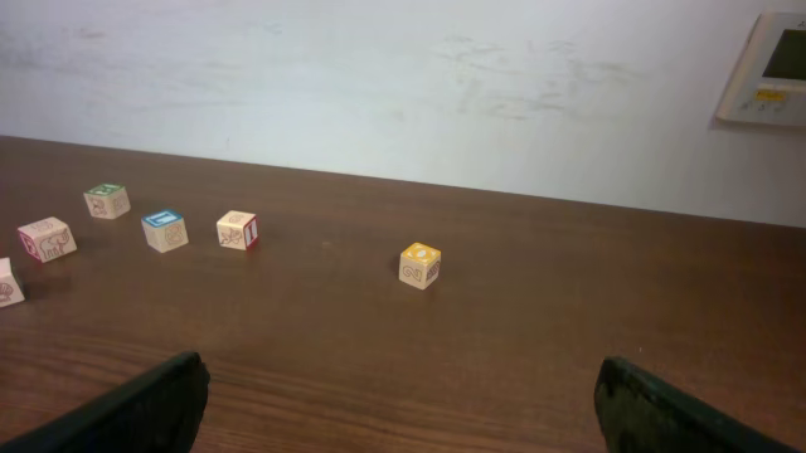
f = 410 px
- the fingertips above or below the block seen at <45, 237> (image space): Below.
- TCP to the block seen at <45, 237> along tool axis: 27.4 cm.
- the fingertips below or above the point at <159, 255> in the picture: Below.
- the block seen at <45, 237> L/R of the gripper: Left.
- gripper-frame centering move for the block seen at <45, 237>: Left by 34.1 cm and down by 10.1 cm.
